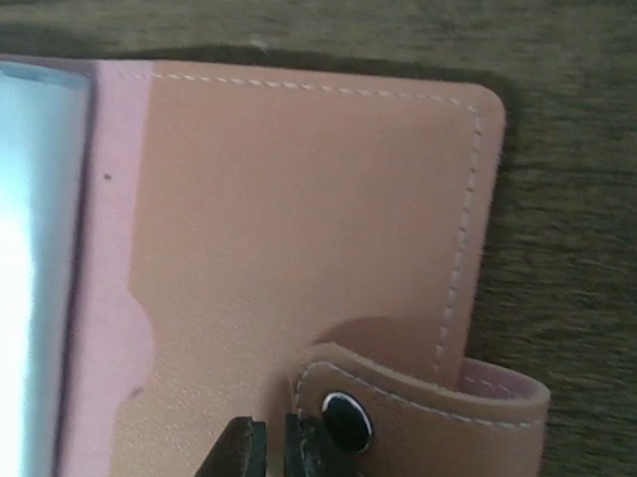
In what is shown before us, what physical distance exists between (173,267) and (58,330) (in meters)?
0.028

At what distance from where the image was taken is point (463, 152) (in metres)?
0.089

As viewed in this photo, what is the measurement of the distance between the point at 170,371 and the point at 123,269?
0.070 ft

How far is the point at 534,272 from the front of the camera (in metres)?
0.091

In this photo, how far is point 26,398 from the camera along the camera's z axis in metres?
0.108

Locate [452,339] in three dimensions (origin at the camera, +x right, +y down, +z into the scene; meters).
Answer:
(0.020, 0.015, 0.090)

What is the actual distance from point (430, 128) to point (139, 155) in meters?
0.052

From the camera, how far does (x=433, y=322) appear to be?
0.300 feet

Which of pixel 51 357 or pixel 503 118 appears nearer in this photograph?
pixel 503 118

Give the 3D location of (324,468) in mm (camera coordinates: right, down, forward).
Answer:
(1, 30, 74)

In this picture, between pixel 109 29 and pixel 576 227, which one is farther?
pixel 109 29

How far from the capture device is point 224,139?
0.100 metres

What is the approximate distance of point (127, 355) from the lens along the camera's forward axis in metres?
0.108

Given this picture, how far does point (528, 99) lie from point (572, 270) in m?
0.026

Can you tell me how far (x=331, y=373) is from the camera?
0.091 meters

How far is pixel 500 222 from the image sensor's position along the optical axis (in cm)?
9.2

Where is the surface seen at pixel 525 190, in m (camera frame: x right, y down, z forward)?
(0.031, -0.007, 0.091)

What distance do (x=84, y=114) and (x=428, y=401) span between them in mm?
80

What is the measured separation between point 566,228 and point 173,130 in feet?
0.218

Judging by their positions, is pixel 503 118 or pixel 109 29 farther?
pixel 109 29

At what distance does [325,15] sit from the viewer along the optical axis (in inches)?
3.91
